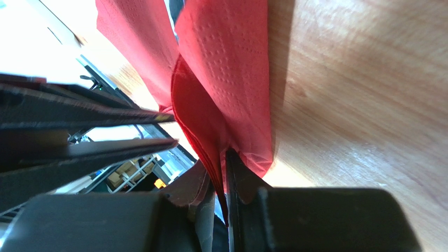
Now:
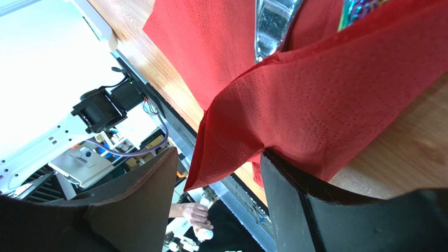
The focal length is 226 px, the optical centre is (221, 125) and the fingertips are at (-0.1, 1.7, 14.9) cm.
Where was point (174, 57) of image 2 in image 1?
[127, 54]
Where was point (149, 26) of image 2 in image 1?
[100, 26]
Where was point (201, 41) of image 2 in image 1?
[137, 32]
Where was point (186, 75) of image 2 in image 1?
[141, 70]
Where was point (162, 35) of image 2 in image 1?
[112, 33]
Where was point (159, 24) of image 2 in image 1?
[106, 24]
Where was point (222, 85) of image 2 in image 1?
[164, 72]
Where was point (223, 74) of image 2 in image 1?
[161, 60]
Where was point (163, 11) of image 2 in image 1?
[104, 10]
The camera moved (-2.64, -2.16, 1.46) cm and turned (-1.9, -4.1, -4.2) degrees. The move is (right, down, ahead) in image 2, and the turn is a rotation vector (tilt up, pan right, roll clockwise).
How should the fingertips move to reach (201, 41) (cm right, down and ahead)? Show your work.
Same point in image 1: (137, 32)
Lens distortion: small
Without the rotation = (137, 32) rotated by (1.9, 4.1, 4.2) degrees = (161, 20)
Parallax in x = 161 − 201 = -40 px
Pixels from centre = 161 − 221 = -60 px
Depth = (focal length × move right − pixels from centre × move ahead) ÷ parallax = (226 × (-2.64) − (-60) × 1.46) ÷ (-40) = (-596.64 − (-87.6)) ÷ (-40) = -509.04 ÷ (-40) = 12.7 cm
Right of the camera = (x − centre x) × depth ÷ focal length = (201 − 221) × 12.7 ÷ 226 = -1.1 cm
Down from the camera = (y − centre y) × depth ÷ focal length = (41 − 125) × 12.7 ÷ 226 = -4.7 cm
Offset = (right, down, depth) − fingertips = (-1.1, -4.7, 12.7) − (-0.1, 1.7, 14.9) = (-1.0, -6.4, -2.2) cm
Between the fingers? no
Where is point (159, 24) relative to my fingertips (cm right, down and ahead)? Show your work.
Same point in image 1: (106, 24)
Lens distortion: small
Without the rotation = (106, 24) rotated by (1.9, 4.1, 4.2) degrees = (132, 11)
Parallax in x = 132 − 159 = -27 px
Pixels from centre = 132 − 221 = -89 px
Depth = (focal length × move right − pixels from centre × move ahead) ÷ parallax = (226 × (-2.64) − (-89) × 1.46) ÷ (-27) = (-596.64 − (-129.94)) ÷ (-27) = -466.7 ÷ (-27) = 17.3 cm
Right of the camera = (x − centre x) × depth ÷ focal length = (159 − 221) × 17.3 ÷ 226 = -4.7 cm
Down from the camera = (y − centre y) × depth ÷ focal length = (24 − 125) × 17.3 ÷ 226 = -7.7 cm
Offset = (right, down, depth) − fingertips = (-4.7, -7.7, 17.3) − (-0.1, 1.7, 14.9) = (-4.6, -9.4, 2.4) cm
Between the fingers? no
